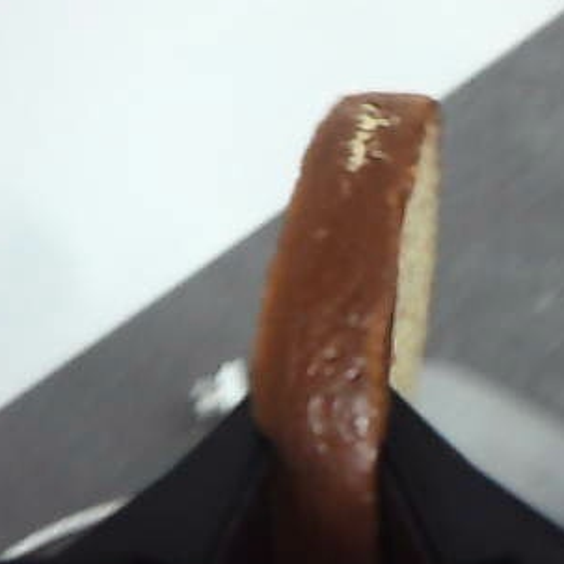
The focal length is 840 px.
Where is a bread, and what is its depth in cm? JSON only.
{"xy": [341, 324], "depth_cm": 9.8}
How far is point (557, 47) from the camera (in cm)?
98.1
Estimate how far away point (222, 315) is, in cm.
73.0
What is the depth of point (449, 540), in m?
0.081
